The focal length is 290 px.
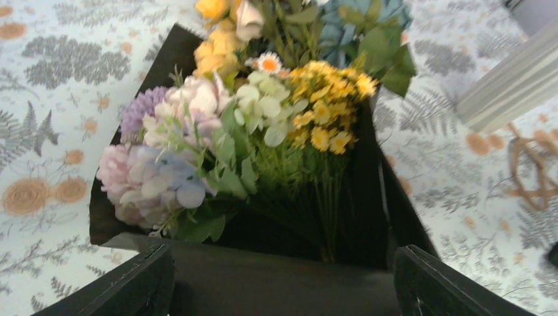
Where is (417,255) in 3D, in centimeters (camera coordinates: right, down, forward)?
(4.0, 2.9, 8.2)

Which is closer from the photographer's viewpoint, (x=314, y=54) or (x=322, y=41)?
(x=314, y=54)

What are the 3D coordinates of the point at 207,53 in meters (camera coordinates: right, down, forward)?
(-0.093, -0.132, 0.364)

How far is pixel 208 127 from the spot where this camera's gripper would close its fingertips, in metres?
0.13

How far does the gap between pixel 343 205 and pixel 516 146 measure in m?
0.37

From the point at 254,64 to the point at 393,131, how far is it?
0.26 metres

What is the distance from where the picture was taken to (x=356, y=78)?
0.26 meters

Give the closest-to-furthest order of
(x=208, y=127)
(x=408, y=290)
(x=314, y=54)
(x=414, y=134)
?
(x=408, y=290), (x=208, y=127), (x=314, y=54), (x=414, y=134)

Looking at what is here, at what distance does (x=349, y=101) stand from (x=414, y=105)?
247mm

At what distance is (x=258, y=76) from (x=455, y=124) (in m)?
0.37

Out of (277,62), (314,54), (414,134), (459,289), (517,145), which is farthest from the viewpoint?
(517,145)

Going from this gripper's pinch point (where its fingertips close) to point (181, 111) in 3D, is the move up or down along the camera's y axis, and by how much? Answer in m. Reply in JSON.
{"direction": "up", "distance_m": 0.065}

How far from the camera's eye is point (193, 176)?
19.4 centimetres

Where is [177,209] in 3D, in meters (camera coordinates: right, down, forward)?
(-0.072, 0.037, 0.200)

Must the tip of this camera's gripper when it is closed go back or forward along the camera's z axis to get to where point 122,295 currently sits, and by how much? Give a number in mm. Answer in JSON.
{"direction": "back", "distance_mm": 30}

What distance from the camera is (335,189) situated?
0.949 feet

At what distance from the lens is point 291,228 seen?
0.29 m

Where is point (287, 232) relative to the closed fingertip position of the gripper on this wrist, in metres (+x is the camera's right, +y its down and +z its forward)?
(0.006, 0.045, 0.206)

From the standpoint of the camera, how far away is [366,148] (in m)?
0.28

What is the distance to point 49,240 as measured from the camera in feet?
0.92

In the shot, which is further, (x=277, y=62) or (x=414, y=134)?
(x=414, y=134)

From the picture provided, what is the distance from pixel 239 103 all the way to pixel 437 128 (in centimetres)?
35.9

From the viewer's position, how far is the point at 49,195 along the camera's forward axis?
0.30m

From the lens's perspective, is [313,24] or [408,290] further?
[313,24]

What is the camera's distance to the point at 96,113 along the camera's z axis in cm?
34.7

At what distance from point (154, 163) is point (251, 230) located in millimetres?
144

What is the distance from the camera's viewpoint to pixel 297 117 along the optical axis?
0.853 feet
